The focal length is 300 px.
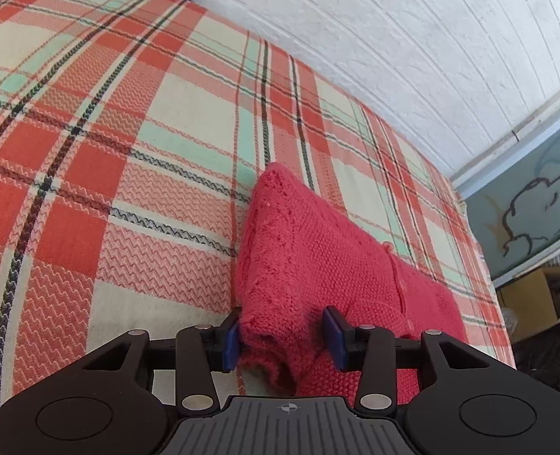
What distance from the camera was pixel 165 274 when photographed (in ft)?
0.487

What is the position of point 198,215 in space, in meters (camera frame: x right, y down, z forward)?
(-0.050, -0.008, 0.182)

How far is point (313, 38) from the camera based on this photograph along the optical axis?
0.483 meters

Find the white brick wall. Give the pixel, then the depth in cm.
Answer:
[396,47], 49.1 cm

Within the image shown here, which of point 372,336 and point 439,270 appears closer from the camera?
point 372,336

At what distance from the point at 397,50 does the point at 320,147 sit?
355 mm

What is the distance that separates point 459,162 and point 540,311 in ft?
3.777

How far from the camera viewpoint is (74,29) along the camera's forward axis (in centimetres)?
19.7

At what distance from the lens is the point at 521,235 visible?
3.291 ft

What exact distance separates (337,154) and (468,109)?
0.497m

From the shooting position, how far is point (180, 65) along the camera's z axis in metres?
0.263

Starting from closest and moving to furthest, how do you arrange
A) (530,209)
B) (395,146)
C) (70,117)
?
(70,117) → (395,146) → (530,209)

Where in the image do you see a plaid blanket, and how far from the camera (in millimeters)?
(120, 137), 176 millimeters

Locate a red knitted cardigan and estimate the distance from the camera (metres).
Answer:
(315, 250), 0.172 metres

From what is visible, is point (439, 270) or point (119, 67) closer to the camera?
point (119, 67)

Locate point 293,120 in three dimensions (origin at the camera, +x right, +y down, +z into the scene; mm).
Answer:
(15, -125, 338)

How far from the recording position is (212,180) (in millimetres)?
210

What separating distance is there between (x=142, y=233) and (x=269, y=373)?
9.9cm

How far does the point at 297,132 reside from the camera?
32.6 cm

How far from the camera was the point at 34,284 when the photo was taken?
0.334ft
